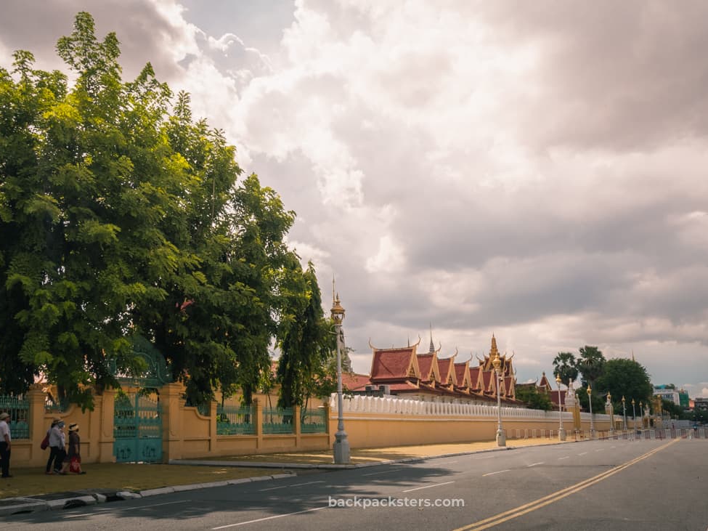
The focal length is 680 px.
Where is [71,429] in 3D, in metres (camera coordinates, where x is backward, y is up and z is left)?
(-20.74, -4.89, 8.38)

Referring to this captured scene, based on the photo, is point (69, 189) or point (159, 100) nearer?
point (69, 189)

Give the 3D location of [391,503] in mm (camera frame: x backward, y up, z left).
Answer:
(-13144, -4614, -724)

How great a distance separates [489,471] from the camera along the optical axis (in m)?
21.5

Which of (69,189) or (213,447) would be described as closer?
(69,189)

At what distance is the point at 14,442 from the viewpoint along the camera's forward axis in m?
21.4

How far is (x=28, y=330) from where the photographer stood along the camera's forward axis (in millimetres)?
21934

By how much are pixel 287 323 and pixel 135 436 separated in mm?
7656

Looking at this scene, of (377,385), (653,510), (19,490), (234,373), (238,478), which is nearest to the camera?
(653,510)

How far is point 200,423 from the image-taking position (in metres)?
28.5

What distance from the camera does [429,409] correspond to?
1985 inches

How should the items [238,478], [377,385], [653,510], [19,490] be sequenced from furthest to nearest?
[377,385]
[238,478]
[19,490]
[653,510]

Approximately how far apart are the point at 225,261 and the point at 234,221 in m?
1.96

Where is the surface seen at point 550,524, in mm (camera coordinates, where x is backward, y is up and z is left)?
(-10037, -3904, -2951)

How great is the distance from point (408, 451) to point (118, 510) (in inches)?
1005

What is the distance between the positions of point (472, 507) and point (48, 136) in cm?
1698

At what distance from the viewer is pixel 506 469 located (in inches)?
872

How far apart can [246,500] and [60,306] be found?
9082 mm

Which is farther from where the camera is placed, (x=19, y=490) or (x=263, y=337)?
(x=263, y=337)

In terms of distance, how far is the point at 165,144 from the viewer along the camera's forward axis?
23.9 m

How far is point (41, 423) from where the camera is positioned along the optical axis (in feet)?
73.2

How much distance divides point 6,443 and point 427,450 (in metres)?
24.8

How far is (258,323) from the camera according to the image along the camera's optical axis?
2884cm
